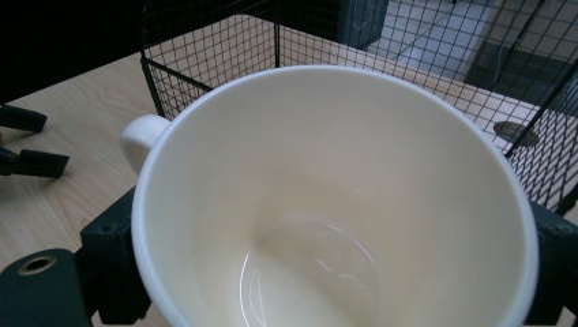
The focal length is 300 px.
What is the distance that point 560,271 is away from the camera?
0.062 m

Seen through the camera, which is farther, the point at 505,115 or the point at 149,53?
the point at 149,53

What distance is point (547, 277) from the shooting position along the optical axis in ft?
0.205

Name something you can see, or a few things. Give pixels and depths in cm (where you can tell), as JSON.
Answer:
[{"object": "basket", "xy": [225, 47], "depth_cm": 52.9}, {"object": "empty mug", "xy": [334, 205]}]

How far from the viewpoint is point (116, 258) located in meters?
0.063

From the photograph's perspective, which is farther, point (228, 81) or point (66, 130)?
point (228, 81)

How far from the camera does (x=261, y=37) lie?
1.828 feet

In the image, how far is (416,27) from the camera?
225.7cm

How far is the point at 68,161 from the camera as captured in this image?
319 mm

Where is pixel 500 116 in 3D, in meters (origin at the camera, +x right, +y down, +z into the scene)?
(0.278, -0.061, 0.385)

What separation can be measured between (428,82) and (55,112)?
52.1 centimetres

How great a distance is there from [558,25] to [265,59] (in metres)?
1.359

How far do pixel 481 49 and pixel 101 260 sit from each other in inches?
68.28

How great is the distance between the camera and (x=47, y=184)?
29.7 centimetres

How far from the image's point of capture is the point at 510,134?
1.181 ft

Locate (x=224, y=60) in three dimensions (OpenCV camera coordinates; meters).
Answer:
(-0.107, -0.171, 0.493)

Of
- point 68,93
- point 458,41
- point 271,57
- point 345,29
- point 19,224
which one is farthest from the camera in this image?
point 458,41

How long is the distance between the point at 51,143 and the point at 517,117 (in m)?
0.571
